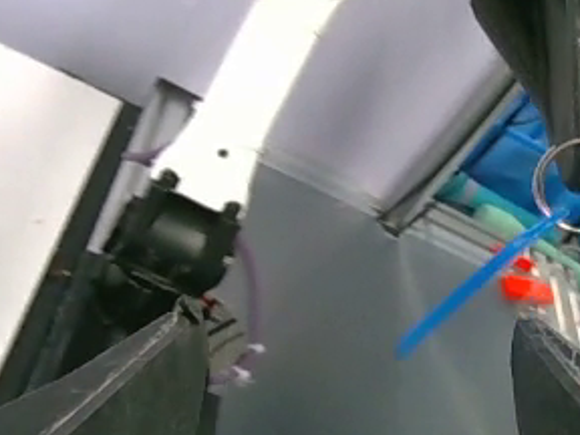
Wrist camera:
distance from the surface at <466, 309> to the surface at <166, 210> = 44.6cm
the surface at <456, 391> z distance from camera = 77.0cm
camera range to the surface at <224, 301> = 70.3cm
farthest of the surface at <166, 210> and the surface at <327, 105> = the surface at <327, 105>
